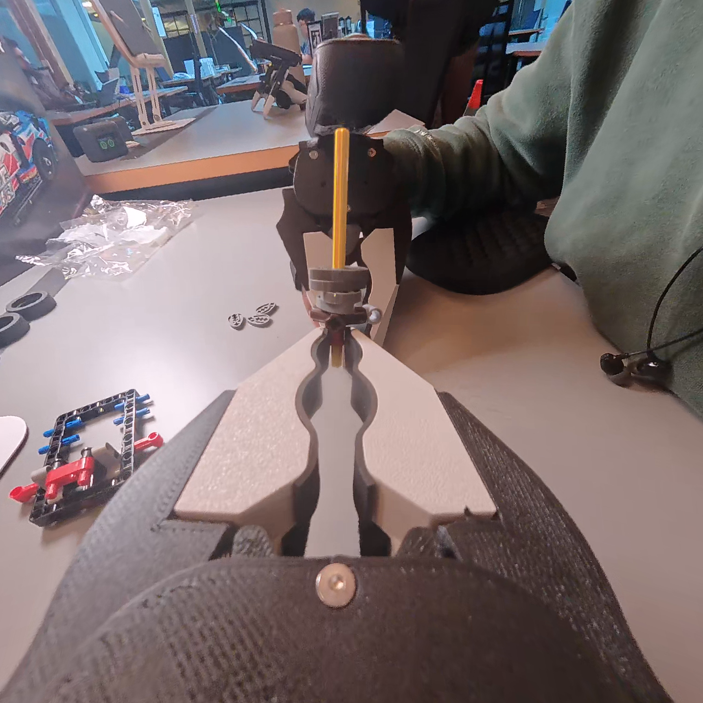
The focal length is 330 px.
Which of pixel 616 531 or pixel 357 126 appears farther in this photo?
pixel 357 126

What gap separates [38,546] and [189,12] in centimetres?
728.5

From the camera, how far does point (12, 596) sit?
0.513 feet

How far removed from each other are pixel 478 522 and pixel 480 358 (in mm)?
209

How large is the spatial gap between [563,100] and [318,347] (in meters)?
0.364

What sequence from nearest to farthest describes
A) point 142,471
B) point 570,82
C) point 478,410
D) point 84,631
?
point 84,631, point 142,471, point 478,410, point 570,82

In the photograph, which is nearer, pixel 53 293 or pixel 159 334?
pixel 159 334

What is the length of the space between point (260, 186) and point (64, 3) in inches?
276.40

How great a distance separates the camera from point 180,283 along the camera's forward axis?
390 millimetres

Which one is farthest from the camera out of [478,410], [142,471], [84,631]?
[478,410]

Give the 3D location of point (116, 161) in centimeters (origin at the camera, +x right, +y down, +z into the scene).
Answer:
(-48.3, -38.8, 66.5)

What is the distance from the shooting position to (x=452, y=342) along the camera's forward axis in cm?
27.3

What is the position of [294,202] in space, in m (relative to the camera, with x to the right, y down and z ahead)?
(-0.040, -0.104, 0.233)

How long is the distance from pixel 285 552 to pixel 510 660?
0.482 ft

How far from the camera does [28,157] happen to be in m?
0.457

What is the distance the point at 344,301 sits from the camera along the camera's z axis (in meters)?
0.123

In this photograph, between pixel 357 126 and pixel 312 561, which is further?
pixel 357 126

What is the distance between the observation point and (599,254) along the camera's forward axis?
25.9 centimetres

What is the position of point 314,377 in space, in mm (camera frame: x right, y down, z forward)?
(-12, 8, 101)

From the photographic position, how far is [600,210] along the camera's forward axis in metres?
0.260

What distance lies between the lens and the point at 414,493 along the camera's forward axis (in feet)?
0.221

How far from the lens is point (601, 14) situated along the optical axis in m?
0.253

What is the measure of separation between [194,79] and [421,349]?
6.154m
